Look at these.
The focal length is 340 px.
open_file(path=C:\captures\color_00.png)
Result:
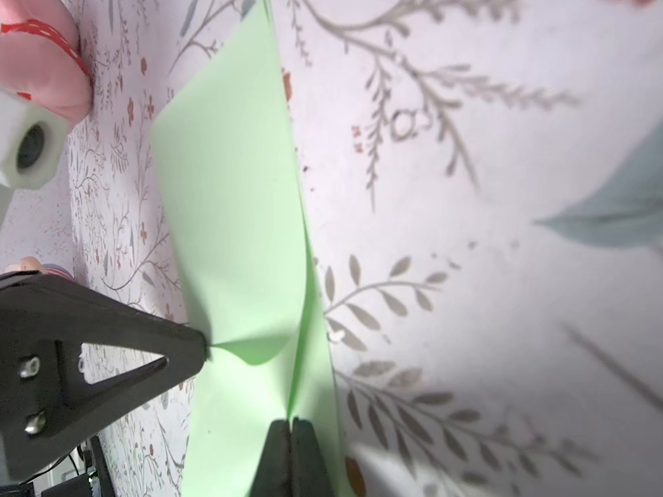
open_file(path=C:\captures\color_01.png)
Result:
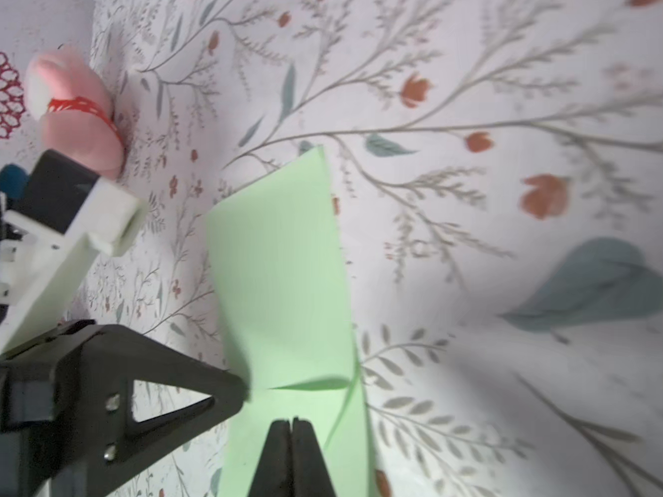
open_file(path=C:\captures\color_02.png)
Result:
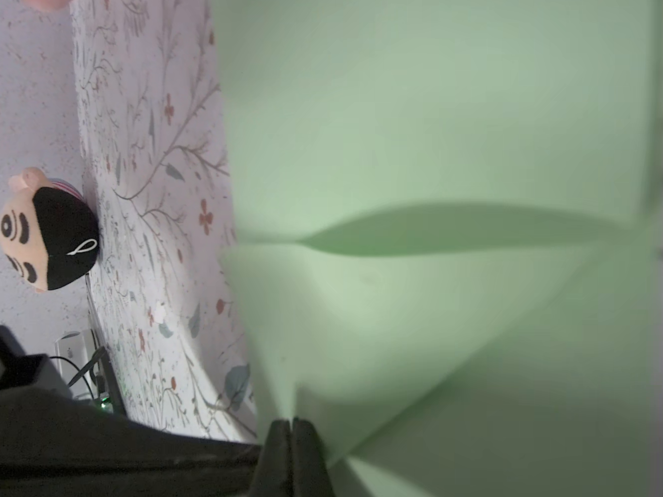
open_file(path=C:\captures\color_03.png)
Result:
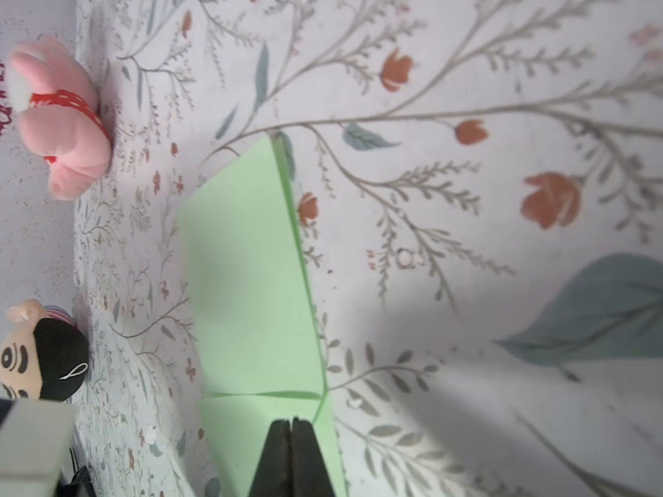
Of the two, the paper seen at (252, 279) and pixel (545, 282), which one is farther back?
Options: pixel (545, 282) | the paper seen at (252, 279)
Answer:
the paper seen at (252, 279)
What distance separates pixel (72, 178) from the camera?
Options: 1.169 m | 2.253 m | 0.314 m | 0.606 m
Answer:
0.314 m
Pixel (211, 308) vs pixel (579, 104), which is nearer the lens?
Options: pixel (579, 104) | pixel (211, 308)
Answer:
pixel (579, 104)
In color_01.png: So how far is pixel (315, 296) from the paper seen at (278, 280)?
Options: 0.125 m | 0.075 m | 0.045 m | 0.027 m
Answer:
0.027 m
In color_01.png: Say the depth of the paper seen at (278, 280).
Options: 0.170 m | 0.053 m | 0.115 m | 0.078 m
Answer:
0.170 m
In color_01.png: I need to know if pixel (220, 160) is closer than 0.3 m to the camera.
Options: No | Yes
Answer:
Yes
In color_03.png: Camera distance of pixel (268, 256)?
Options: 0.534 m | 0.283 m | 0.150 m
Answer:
0.150 m
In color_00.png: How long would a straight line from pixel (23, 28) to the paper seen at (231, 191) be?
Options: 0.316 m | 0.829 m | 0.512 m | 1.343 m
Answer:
0.316 m
